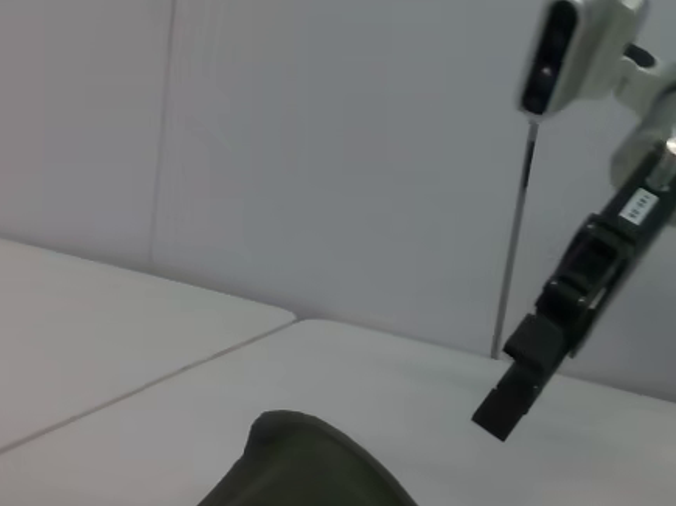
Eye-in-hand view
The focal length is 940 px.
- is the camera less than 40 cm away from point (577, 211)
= no
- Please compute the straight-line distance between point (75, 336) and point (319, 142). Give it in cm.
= 29.2
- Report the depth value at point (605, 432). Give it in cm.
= 71.5
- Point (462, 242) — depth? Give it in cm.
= 86.0
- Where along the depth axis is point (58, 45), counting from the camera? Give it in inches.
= 39.0
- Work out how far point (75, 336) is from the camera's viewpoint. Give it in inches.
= 30.1
